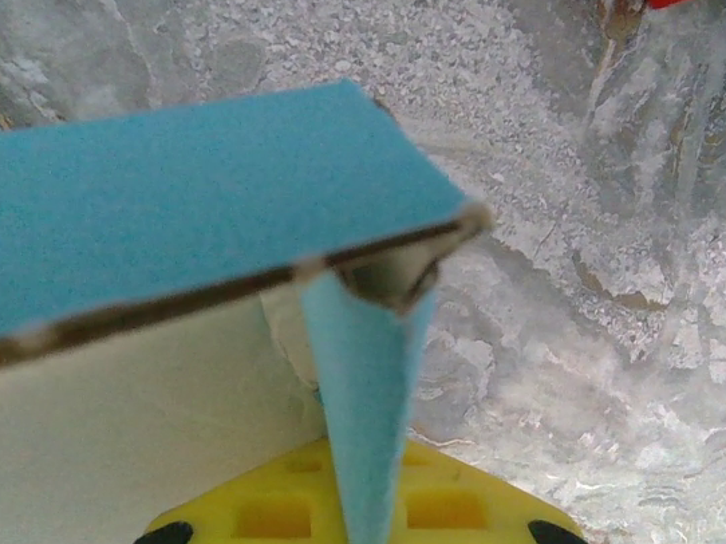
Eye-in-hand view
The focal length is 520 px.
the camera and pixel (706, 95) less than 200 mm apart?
yes
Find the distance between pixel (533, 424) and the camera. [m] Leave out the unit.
0.153
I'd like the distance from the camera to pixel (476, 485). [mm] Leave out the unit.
72
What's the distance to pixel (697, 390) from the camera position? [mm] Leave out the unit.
171
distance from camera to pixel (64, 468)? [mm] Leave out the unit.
113
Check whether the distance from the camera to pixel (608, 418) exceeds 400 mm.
no
